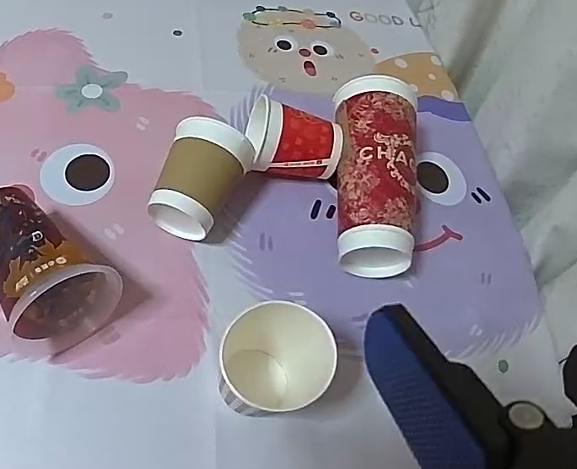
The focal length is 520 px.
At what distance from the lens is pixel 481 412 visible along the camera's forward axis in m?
0.087

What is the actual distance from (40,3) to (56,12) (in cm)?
3.1

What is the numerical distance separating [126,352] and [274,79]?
348mm

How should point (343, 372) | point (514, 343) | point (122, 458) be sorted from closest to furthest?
point (122, 458) → point (343, 372) → point (514, 343)

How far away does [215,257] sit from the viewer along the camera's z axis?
0.445 m

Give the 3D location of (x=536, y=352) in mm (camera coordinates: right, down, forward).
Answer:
(258, 125, 478)

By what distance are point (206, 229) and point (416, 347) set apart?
0.328m

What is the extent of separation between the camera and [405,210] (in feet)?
1.426

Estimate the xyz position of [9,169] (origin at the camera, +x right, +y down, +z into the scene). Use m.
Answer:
(-0.259, -0.057, 0.433)

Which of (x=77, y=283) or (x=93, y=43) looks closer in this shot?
(x=77, y=283)

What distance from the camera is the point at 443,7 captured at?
64.3cm

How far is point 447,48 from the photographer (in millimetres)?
660

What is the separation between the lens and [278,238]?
1.547 feet

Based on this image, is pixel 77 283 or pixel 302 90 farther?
pixel 302 90

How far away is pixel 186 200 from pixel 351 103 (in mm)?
190

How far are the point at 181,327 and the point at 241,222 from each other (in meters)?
0.115

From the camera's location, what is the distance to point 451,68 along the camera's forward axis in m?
0.670

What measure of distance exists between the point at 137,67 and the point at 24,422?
0.389m

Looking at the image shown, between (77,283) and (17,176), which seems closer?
(77,283)

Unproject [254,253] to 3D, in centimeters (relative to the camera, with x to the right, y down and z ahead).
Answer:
(-3.0, 1.7, 45.8)

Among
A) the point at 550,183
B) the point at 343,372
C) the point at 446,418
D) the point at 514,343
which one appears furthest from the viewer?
the point at 550,183

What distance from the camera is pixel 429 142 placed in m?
0.583

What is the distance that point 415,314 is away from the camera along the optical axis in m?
0.467
